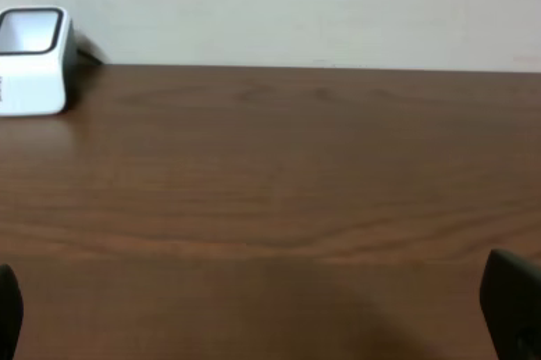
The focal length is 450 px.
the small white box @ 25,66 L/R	left
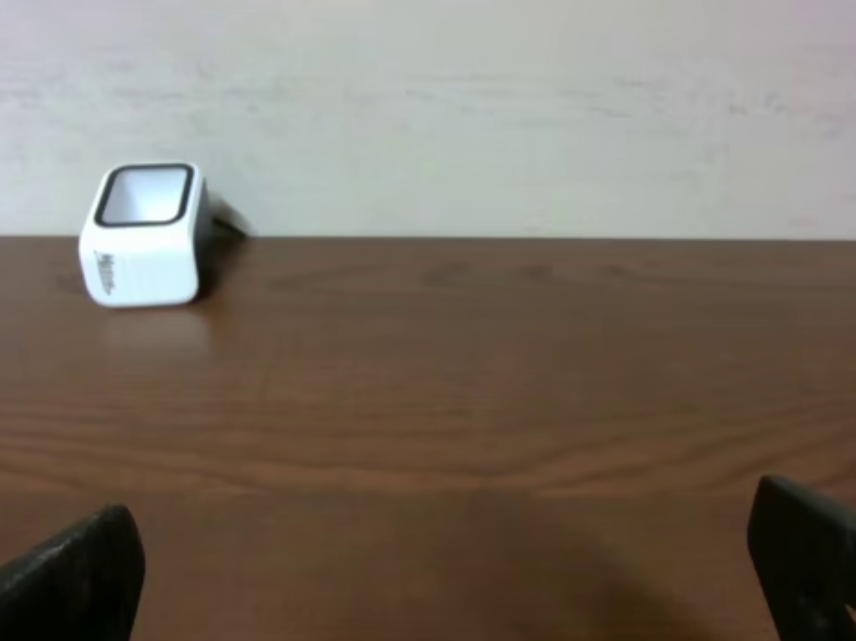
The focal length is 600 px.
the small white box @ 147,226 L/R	left
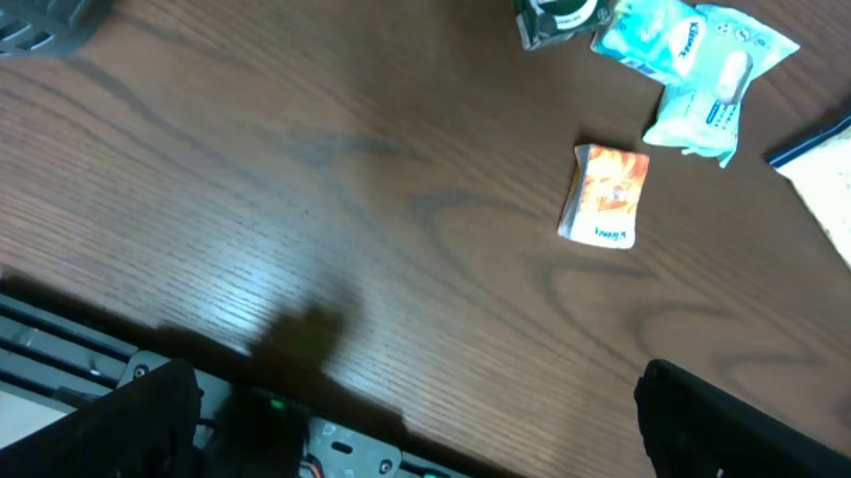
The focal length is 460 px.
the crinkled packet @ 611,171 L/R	right
